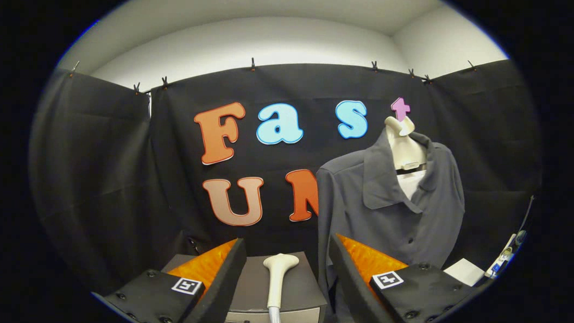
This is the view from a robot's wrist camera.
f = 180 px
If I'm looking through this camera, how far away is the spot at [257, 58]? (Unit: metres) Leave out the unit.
1.018
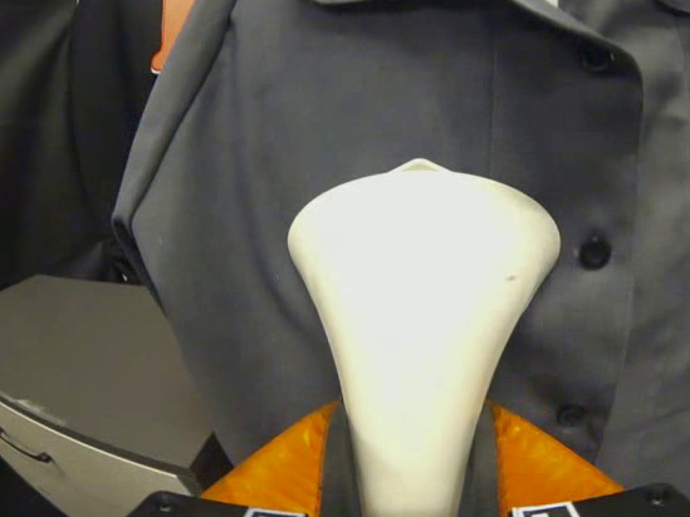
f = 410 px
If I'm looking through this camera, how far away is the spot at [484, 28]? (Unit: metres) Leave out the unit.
0.147
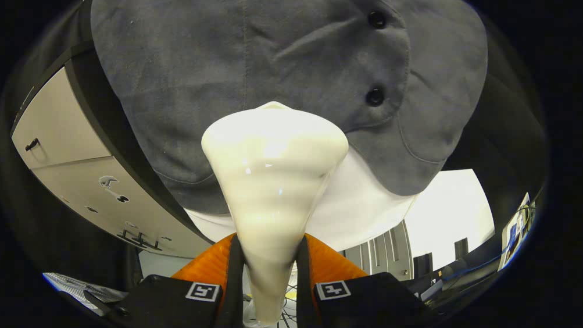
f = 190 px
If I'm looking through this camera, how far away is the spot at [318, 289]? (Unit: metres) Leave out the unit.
0.064
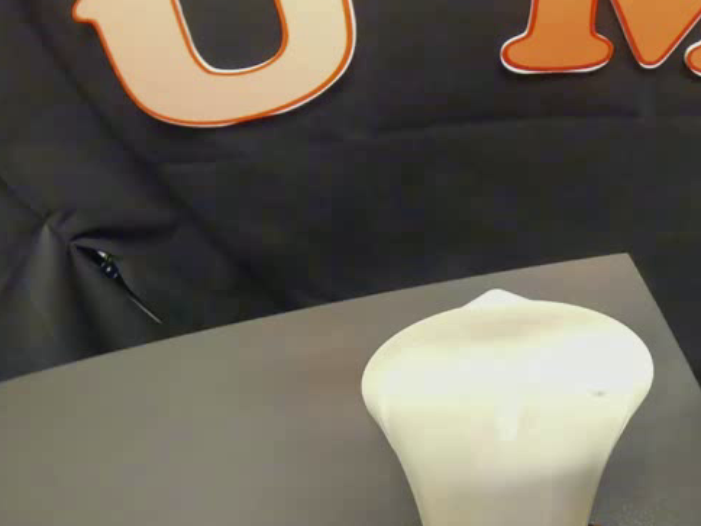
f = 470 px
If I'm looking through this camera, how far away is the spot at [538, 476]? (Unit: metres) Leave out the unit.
0.125
